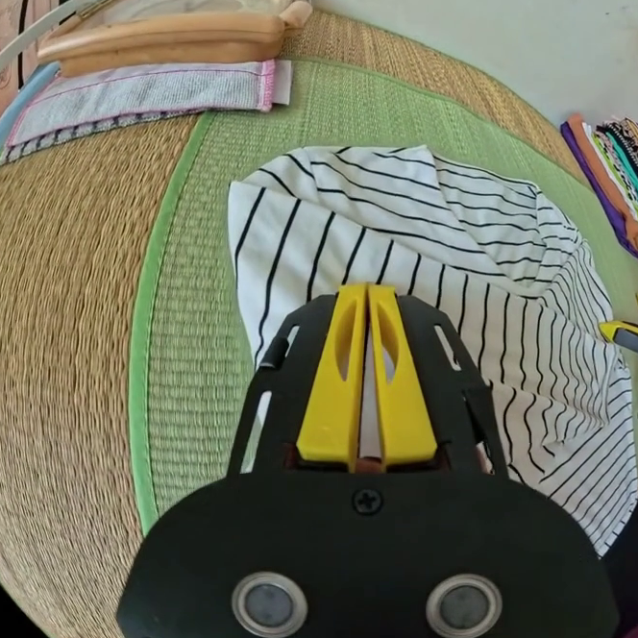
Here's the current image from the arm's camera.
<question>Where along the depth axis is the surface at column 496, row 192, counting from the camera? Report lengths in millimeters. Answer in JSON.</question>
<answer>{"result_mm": 307}</answer>
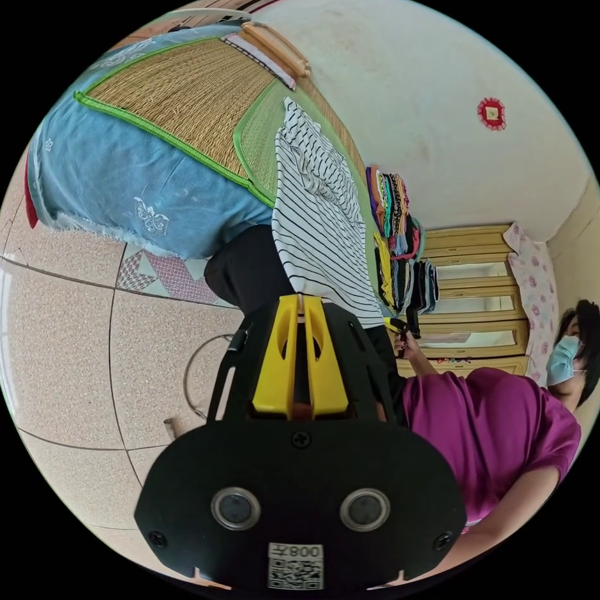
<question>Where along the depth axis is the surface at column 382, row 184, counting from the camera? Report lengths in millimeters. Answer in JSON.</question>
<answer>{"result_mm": 1189}</answer>
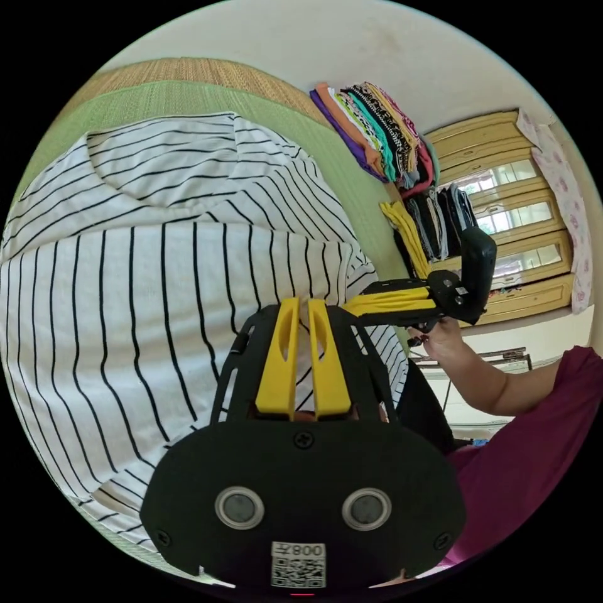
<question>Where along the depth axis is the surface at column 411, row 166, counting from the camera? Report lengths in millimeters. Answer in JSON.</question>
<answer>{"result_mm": 615}</answer>
